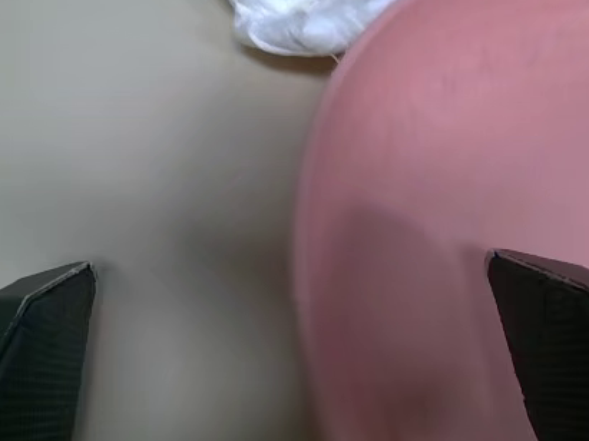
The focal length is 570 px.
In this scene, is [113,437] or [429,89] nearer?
[113,437]

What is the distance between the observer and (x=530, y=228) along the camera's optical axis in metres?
0.13

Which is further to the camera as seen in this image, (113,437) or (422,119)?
(422,119)

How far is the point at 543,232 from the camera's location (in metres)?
0.13

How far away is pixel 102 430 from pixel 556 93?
13.4 cm

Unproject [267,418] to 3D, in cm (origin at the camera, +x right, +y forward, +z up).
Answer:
(-0.5, 10.1, -3.6)

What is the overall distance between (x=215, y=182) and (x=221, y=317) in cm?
3.3

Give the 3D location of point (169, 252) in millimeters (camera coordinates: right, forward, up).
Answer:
(-26, 117, -7)

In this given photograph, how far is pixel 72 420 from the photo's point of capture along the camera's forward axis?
7.9 centimetres

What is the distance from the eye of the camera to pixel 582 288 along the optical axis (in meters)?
0.08

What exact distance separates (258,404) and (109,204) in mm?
54

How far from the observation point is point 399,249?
4.61 inches

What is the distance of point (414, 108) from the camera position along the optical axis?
13.3 centimetres

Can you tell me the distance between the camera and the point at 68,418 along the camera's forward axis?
0.08 meters

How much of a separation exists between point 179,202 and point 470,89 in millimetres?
75

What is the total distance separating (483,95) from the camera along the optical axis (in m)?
0.14

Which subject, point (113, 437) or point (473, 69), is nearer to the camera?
point (113, 437)

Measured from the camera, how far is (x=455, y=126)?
0.14 m

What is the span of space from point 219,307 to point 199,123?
5.0 centimetres

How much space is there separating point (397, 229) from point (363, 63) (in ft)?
0.12

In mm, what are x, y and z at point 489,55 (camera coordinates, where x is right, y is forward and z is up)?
(47, 145, 40)
